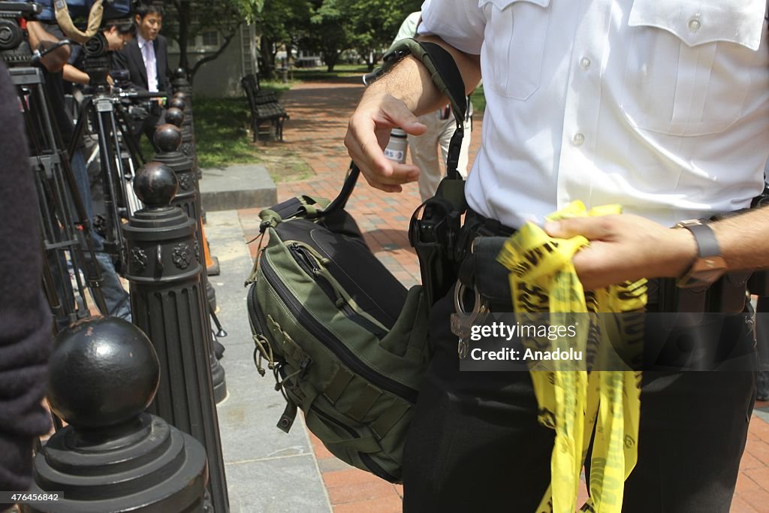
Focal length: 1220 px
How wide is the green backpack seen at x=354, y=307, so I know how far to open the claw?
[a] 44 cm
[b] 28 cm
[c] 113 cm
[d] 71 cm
b
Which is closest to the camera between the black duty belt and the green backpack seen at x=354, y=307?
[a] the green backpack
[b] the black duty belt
b
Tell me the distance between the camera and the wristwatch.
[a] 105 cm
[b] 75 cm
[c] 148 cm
c
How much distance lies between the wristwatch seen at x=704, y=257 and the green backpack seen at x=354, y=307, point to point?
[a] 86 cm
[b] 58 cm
b
